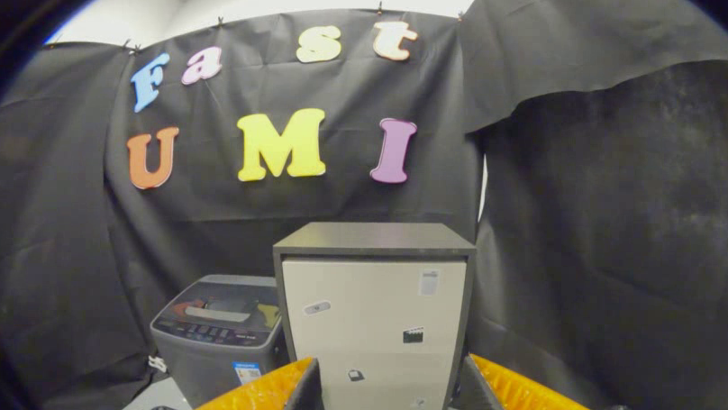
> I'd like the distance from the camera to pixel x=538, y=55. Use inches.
roughly 20.0 inches
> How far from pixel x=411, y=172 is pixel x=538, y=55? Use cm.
roughly 69.4 centimeters
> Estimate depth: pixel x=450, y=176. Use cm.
roughly 105.3 centimeters
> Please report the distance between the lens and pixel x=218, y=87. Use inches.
roughly 42.0 inches
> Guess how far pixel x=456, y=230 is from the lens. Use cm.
roughly 103.8 centimeters
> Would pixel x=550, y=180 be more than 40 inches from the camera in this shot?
no
